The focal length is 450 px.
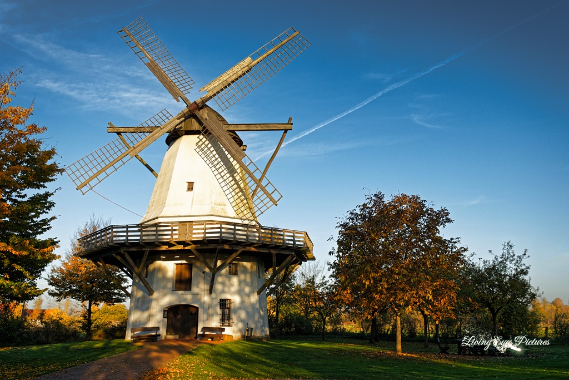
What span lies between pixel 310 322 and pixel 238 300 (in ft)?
59.0

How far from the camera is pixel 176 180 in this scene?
25344 mm

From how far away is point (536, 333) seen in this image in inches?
1323

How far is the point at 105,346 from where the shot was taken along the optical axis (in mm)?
21625

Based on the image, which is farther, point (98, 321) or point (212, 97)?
point (98, 321)

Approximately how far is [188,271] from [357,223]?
9665 millimetres

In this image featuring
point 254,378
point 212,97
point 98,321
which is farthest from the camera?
point 98,321

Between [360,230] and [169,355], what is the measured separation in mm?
9715

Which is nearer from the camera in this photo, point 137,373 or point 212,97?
point 137,373

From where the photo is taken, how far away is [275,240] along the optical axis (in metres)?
23.7

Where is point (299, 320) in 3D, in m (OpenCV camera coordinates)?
(1.36, 11.58, 39.97)

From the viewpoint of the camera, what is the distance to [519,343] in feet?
80.9

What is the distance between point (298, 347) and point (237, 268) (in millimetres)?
5419

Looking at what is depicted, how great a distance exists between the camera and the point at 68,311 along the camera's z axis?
215ft

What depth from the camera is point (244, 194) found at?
25.7m

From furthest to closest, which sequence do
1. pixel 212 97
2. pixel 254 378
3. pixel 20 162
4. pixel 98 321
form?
pixel 98 321
pixel 212 97
pixel 20 162
pixel 254 378

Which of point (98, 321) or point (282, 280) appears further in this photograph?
point (98, 321)

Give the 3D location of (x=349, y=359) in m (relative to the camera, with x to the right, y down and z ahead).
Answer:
(2.67, 6.91, 18.34)

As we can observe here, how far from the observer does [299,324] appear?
3997 cm

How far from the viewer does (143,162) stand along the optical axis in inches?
1074

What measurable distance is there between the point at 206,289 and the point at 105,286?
12.8m

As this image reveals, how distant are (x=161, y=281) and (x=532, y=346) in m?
23.3

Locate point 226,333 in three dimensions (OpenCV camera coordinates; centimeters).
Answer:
(-306, 762, 2384)
